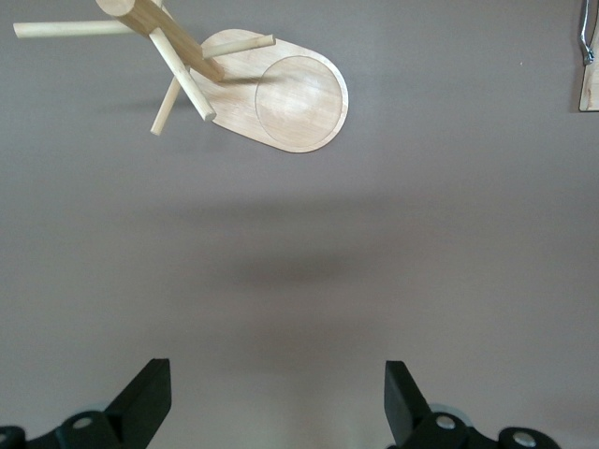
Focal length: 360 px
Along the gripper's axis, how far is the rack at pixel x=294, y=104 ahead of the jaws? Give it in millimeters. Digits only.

353

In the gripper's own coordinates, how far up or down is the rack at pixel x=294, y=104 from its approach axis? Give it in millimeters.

up: 203

